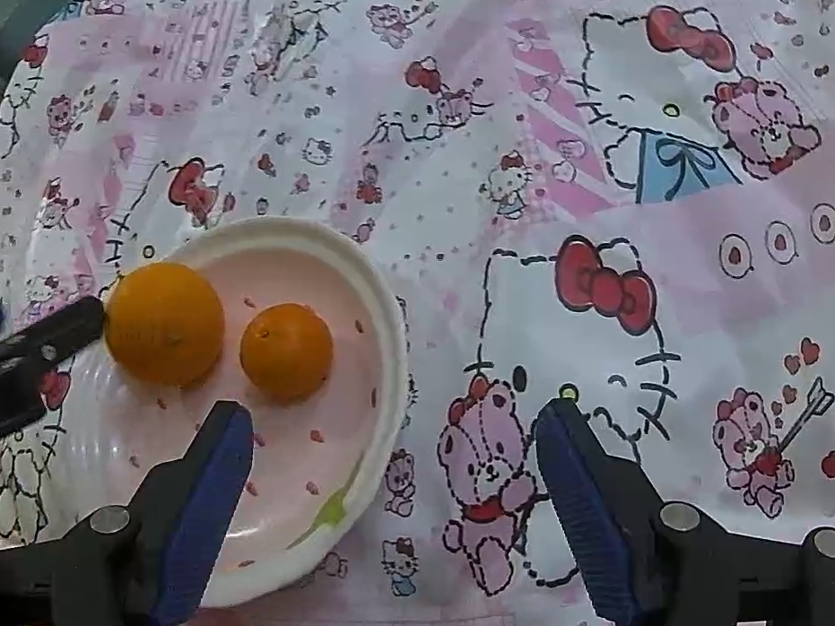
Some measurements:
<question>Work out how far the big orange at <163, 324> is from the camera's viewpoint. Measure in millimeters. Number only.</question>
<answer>248</answer>
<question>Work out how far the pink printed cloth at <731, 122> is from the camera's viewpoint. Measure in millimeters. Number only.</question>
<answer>218</answer>
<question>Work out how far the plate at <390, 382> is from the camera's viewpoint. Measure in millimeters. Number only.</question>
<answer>217</answer>
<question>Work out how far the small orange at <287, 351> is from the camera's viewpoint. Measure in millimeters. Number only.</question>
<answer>235</answer>
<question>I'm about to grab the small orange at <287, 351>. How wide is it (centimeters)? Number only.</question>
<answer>4.3</answer>
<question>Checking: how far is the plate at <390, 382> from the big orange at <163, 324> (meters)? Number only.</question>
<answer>0.114</answer>
